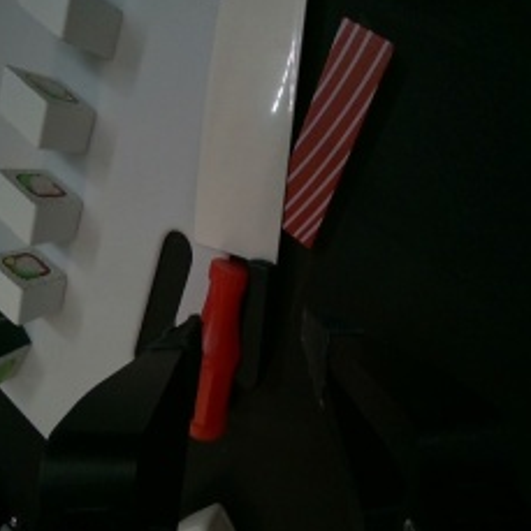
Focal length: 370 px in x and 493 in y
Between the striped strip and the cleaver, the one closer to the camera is the striped strip.
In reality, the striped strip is 0.022 m wide.
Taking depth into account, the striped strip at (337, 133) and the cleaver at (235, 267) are 0.068 m apart.
